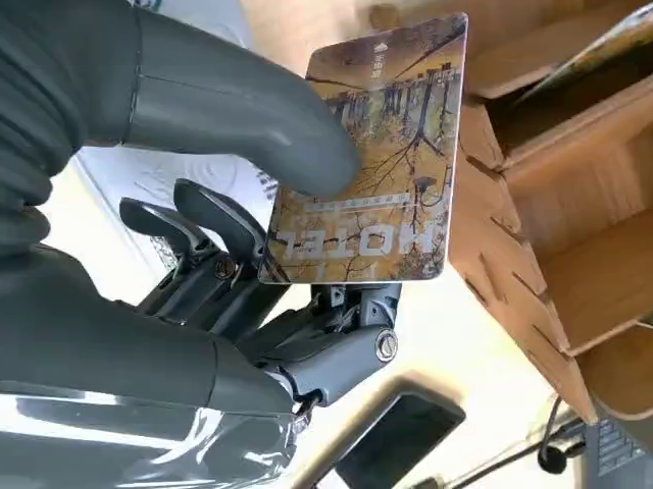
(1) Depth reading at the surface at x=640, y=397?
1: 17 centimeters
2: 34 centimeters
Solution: 1: 17 centimeters
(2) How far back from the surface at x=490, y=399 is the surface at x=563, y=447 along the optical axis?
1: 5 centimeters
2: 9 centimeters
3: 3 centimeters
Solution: 1: 5 centimeters
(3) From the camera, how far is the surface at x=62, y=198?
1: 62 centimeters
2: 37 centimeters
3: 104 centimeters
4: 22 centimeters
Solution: 4: 22 centimeters
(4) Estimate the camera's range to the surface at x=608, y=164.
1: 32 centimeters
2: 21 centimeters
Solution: 2: 21 centimeters
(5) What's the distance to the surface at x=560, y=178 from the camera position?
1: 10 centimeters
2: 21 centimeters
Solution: 2: 21 centimeters
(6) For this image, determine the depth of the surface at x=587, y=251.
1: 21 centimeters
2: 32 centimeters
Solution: 1: 21 centimeters
